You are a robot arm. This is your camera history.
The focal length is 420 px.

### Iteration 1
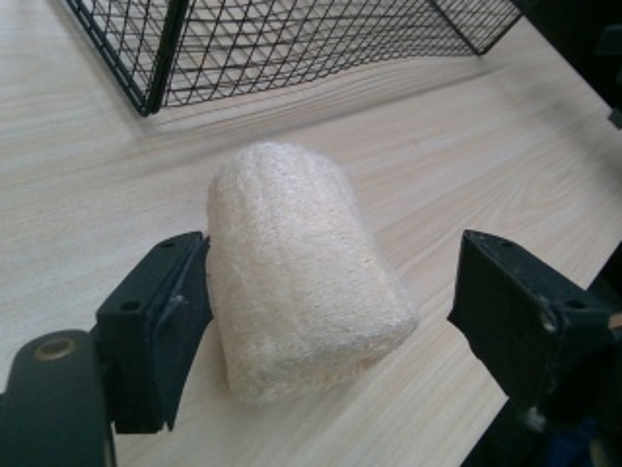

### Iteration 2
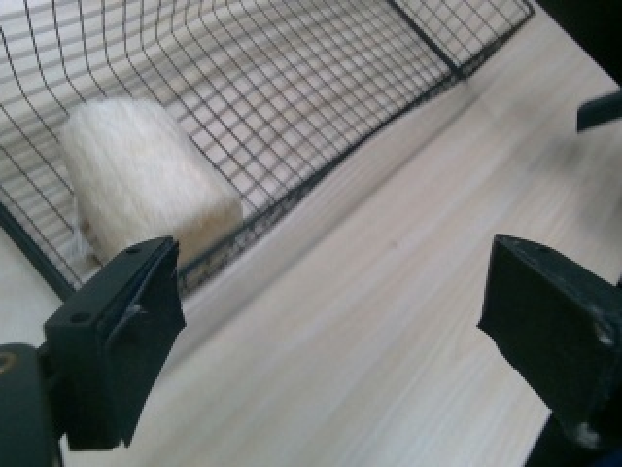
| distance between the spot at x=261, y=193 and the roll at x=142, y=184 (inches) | 4 |
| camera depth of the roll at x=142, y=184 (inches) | 7 |
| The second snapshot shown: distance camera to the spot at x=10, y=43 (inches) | 9 |
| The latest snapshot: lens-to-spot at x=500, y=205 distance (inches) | 14 |
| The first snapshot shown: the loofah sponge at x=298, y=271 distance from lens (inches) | 5 |
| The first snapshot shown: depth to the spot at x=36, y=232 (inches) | 6 |
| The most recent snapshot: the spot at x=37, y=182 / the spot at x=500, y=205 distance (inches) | 13 |
